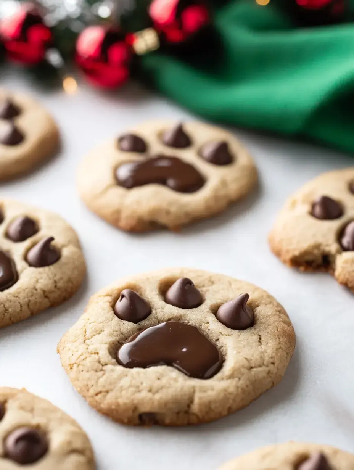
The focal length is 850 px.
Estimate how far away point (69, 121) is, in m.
0.365
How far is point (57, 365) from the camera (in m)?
0.265
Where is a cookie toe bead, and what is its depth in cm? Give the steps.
Pixel: (184, 295)
Edge pixels: (167, 291), (202, 298)
Apparent span = √((202 − 167)² + (298 − 291)²) = 36 px
Real span ≈ 1.1 cm
Depth = focal length × real span / apparent span = 850 × 1.1 / 36 = 26.0 cm
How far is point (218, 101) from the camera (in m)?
0.358
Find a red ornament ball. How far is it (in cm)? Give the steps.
Pixel: (103, 56)
Edge pixels: (89, 26), (118, 86)
Apparent span = √((118 − 89)² + (86 − 26)²) = 67 px
Real span ≈ 2.9 cm
Depth = focal length × real span / apparent span = 850 × 2.9 / 67 = 36.8 cm
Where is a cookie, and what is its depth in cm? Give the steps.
Pixel: (176, 347)
Edge pixels: (61, 360), (293, 334)
Apparent span = √((293 − 61)² + (360 − 334)²) = 233 px
Real span ≈ 7.1 cm
Depth = focal length × real span / apparent span = 850 × 7.1 / 233 = 25.9 cm
